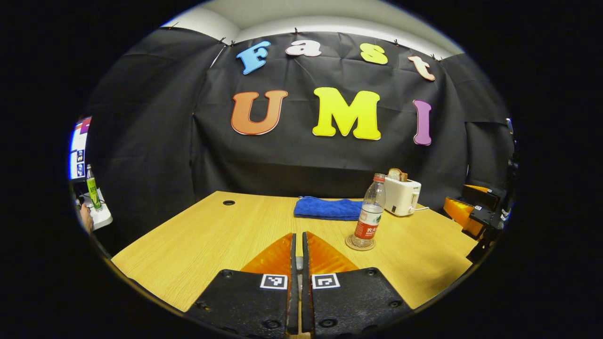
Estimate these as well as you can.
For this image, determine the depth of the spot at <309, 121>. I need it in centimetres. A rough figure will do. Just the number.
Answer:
69
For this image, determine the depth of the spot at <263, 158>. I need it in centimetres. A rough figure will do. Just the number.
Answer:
70
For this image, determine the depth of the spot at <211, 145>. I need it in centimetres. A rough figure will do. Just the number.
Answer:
70
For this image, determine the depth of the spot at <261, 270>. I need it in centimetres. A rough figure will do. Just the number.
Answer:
8
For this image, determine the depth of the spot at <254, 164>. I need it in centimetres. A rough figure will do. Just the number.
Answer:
71
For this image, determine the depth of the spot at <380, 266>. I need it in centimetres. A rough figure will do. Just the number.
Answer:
24
